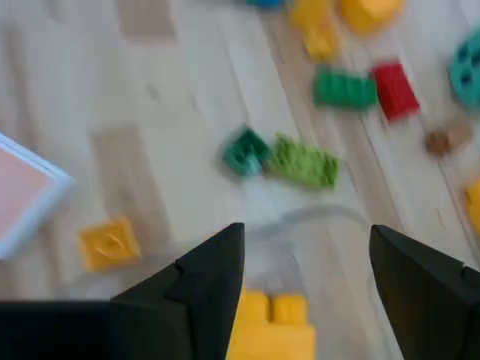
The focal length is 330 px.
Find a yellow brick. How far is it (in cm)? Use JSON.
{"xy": [110, 250], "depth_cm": 22.2}
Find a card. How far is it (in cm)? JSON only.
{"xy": [14, 186], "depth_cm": 21.6}
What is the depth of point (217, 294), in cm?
7.4
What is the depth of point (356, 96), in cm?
32.7
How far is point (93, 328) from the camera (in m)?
0.04
